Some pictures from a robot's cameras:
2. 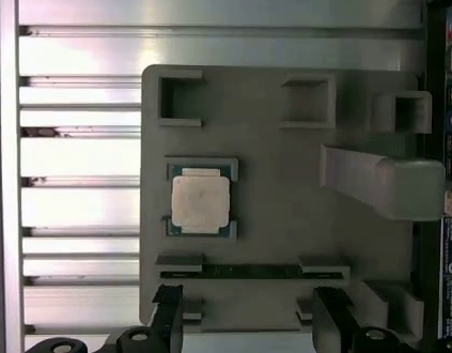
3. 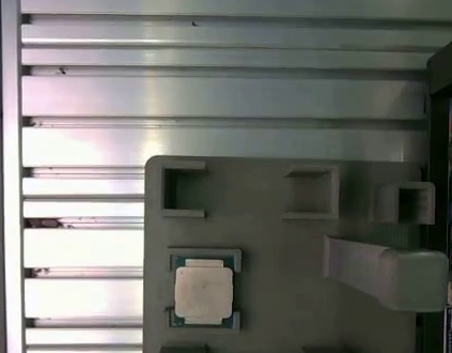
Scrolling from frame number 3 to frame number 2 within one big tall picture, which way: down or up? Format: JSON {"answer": "down"}
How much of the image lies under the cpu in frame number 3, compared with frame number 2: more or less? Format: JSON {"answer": "less"}
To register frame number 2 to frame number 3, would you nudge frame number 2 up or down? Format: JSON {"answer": "down"}
